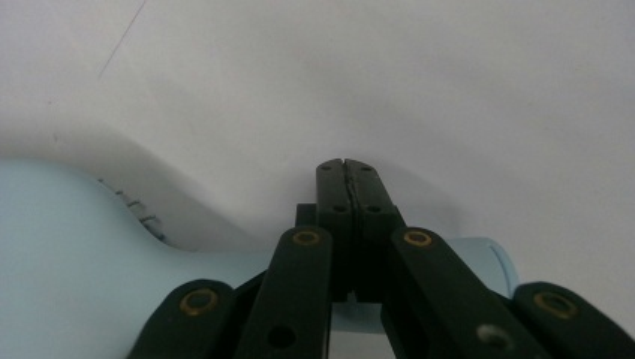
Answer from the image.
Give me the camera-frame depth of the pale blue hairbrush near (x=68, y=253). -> 93 millimetres
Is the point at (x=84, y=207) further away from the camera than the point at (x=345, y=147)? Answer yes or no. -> no
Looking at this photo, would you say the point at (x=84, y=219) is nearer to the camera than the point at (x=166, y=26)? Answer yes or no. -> yes
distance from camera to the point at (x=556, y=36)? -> 120 millimetres
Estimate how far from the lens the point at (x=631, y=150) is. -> 118 millimetres
